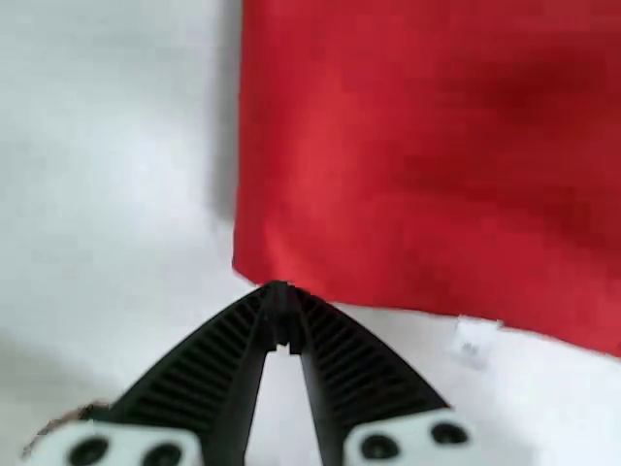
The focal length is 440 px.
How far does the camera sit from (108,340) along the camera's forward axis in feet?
0.75

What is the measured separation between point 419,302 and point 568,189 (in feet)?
0.25

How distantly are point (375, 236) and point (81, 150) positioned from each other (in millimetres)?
123

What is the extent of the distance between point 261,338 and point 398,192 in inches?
3.50

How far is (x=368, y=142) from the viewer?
16.5 cm

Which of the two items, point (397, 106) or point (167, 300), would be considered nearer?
point (397, 106)

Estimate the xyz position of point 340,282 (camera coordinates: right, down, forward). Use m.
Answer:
(0.013, 0.022, 0.198)

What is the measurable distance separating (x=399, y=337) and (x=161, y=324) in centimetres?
11.8

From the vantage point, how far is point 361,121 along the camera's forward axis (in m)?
0.16

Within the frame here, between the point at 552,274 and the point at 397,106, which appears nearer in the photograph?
the point at 397,106

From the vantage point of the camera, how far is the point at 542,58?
0.15 meters

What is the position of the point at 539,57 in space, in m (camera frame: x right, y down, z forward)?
(0.076, -0.058, 0.145)

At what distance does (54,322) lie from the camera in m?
0.22

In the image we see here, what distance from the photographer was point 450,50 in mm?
146

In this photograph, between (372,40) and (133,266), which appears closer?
(372,40)

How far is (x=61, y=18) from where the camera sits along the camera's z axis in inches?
5.93

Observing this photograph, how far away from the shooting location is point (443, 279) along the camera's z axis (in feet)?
0.63

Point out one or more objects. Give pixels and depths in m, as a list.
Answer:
- small white tag (473, 339): 0.213 m
